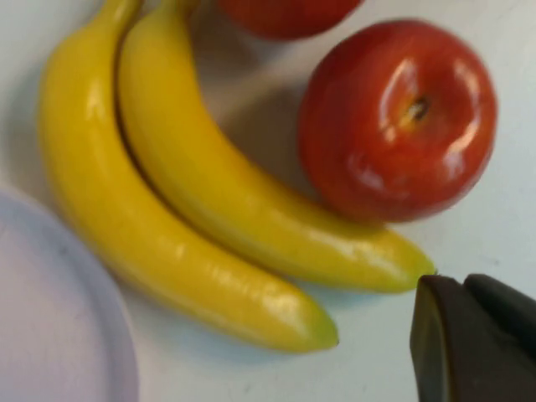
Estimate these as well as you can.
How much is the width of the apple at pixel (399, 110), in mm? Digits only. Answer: 76
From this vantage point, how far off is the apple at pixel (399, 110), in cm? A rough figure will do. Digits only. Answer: 19
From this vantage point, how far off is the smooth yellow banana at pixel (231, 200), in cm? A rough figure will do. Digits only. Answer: 21
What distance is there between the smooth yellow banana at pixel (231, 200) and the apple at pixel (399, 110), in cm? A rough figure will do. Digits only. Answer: 8
